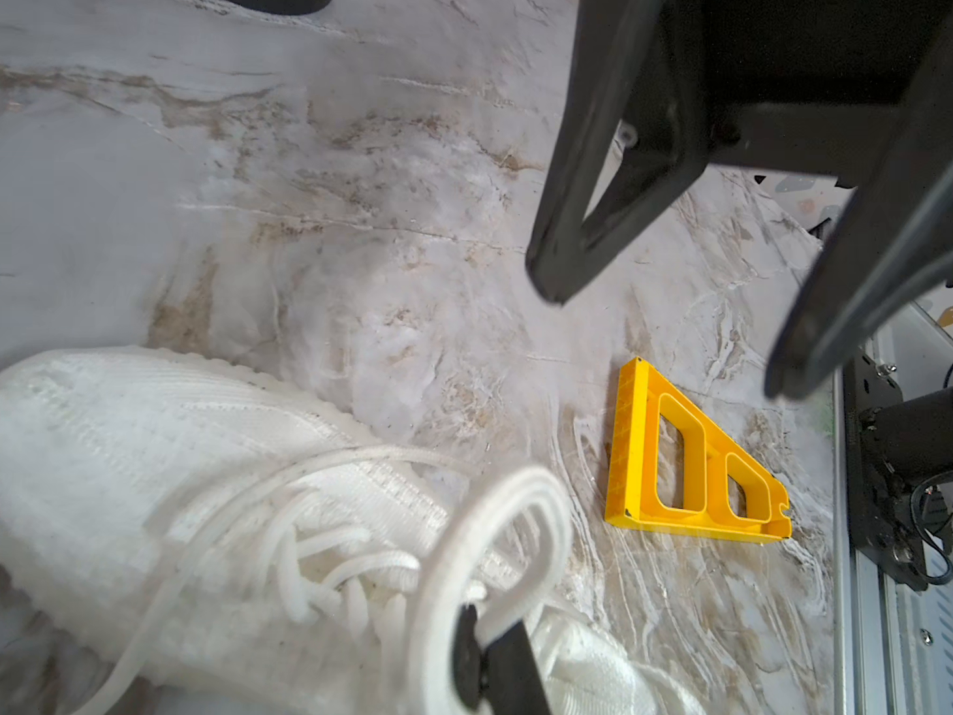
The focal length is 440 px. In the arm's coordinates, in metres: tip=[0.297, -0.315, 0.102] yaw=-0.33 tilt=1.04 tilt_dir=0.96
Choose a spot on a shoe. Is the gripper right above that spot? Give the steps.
Shoe: at (211, 525)
Spot straight below the gripper: (385, 633)
Offset right in the image ~ -0.060 m
Offset up in the image ~ 0.023 m
Image right, in the arm's axes = (cos(yaw), sin(yaw)) = (cos(-0.33), sin(-0.33)) = (0.946, -0.324)
Image up, in the arm's axes = (-sin(yaw), cos(yaw)) = (0.324, 0.946)
Move = offset right * image right + offset up * image up = -0.060 * (0.946, -0.324) + 0.023 * (0.324, 0.946) = (-0.049, 0.041) m
New position = tip + move = (0.297, -0.315) + (-0.049, 0.041) = (0.248, -0.274) m
Length of the move = sqrt((-0.049)**2 + 0.041**2) = 0.064 m
Lined up (within 0.02 m)? 0.064 >= 0.02, so no
